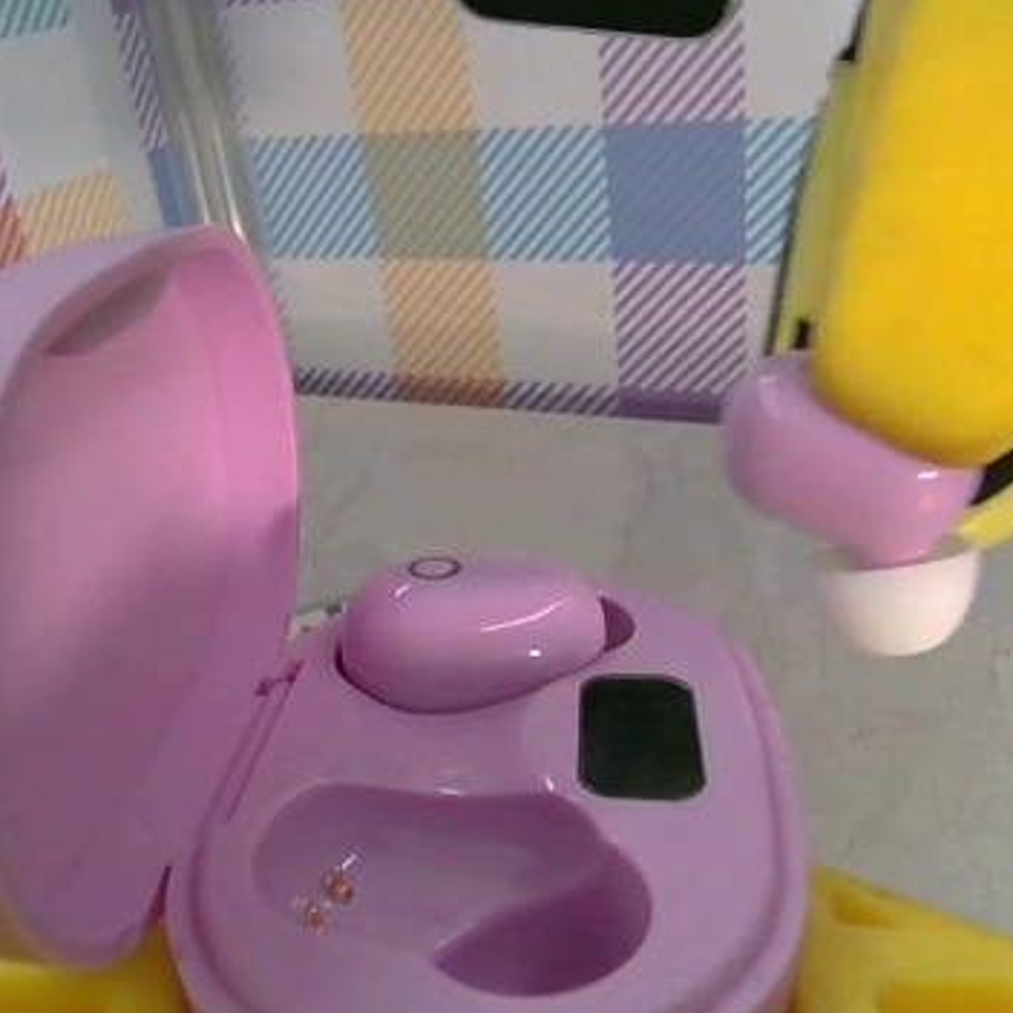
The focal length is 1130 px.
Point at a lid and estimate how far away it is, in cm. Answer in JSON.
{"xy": [53, 571], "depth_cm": 7.3}
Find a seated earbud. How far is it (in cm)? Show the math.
Position in the image: (450, 634)
Endpoints: (343, 634), (605, 634)
Size in the image = 605 - 343 = 262 px
Physical size ≈ 2.0 cm
Depth = focal length × physical size / size in the image = 1130 × 2.0 / 262 = 8.6 cm
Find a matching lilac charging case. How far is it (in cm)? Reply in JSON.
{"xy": [418, 850], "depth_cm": 7.3}
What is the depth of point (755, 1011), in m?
0.058
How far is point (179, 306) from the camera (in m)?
0.086
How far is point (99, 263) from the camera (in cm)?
6.4
